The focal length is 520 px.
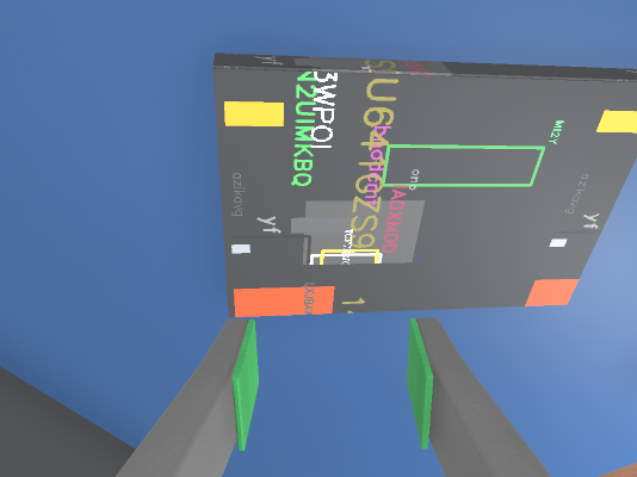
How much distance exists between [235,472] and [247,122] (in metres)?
0.34

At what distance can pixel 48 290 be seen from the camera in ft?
1.05

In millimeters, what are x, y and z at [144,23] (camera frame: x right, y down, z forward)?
(-77, -96, 236)

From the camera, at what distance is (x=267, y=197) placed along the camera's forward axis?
0.905 feet

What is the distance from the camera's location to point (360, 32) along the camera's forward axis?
248mm

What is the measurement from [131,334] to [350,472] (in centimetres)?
26.0

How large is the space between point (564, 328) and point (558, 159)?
0.17m

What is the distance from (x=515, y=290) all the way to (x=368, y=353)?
0.386 ft

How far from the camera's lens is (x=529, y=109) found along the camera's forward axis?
0.26m

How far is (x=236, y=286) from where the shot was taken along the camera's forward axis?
311mm

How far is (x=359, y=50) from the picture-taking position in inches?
9.95

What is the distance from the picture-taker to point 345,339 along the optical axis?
37.6cm

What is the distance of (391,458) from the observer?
1.580ft

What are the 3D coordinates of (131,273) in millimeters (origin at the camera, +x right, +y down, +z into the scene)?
(-113, 21, 320)

